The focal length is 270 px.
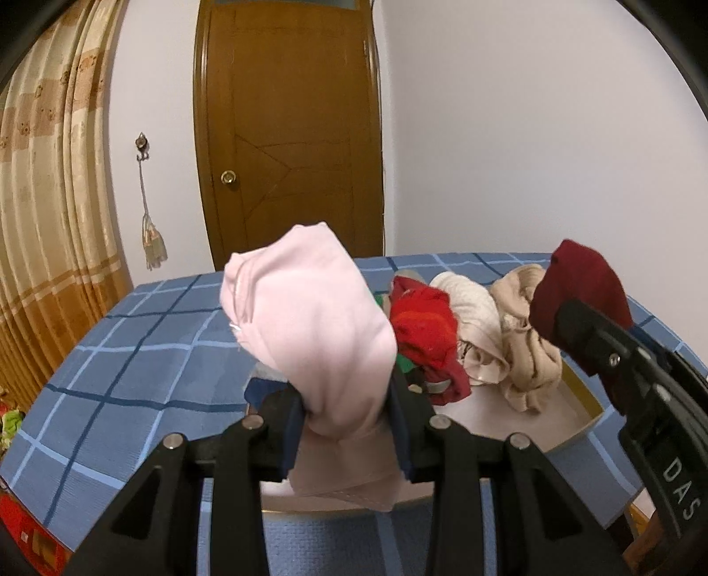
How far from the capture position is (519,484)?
4.6cm

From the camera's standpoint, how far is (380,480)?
103 millimetres

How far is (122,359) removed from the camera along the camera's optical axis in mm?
287

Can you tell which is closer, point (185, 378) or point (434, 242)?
point (185, 378)

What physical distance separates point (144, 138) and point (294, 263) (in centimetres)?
123.4

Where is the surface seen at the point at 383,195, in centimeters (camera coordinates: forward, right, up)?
(138.4, 20.0, 58.7)

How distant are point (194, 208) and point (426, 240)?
1088mm

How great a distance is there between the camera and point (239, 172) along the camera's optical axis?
102.1 centimetres

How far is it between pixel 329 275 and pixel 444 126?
115.3cm

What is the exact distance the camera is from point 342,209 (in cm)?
131.3

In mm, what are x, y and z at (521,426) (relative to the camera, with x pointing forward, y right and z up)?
(190, 158, -111)

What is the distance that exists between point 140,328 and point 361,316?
0.429m

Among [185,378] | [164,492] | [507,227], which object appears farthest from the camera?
[507,227]

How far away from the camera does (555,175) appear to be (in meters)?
0.563

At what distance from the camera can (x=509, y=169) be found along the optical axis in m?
0.720

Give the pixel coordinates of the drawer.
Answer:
(580, 425)

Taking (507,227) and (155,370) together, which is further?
(507,227)

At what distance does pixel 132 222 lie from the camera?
0.874m
